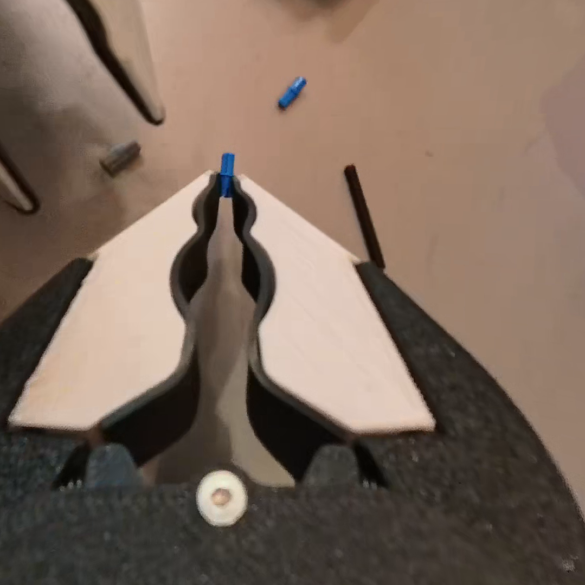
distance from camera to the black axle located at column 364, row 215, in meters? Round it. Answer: Roughly 0.19 meters from the viewpoint.
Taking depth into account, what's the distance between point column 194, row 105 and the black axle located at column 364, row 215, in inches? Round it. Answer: Looks like 3 inches.
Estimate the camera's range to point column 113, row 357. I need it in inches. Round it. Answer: Point column 113, row 357 sits about 3 inches away.
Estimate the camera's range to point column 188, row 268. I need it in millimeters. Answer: That's 99 millimeters.
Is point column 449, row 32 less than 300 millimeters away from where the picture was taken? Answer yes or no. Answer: yes
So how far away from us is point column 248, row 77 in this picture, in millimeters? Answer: Roughly 182 millimeters.
